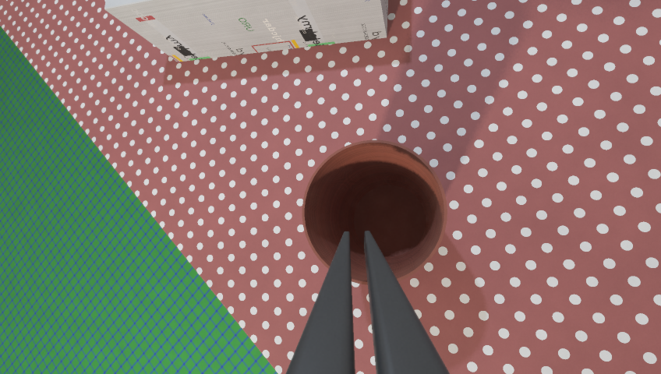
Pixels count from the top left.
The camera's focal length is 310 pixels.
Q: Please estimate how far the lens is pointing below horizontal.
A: Around 71°
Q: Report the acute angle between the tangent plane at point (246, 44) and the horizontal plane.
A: Around 90°
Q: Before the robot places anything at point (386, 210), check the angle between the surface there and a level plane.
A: Around 0°
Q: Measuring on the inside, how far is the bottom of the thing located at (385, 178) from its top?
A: Around 0.110 meters
